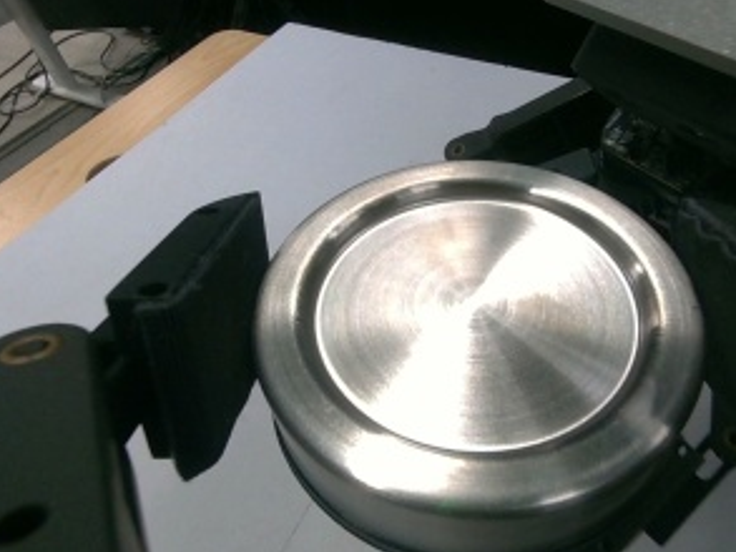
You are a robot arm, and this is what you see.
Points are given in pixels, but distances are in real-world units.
the point at (69, 66) to the point at (488, 535) dist: 209.9 cm
the point at (194, 360) distance from the point at (423, 174): 5.5 cm
shallower of the point at (418, 467) and the point at (423, 174): the point at (418, 467)
spatial distance the point at (476, 252) to the point at (418, 467): 4.0 cm
camera-nearest of the point at (488, 535) and the point at (476, 252): the point at (488, 535)
camera-to-point at (194, 360) distance: 7.8 cm
the point at (69, 66) distance to camera: 181.5 cm
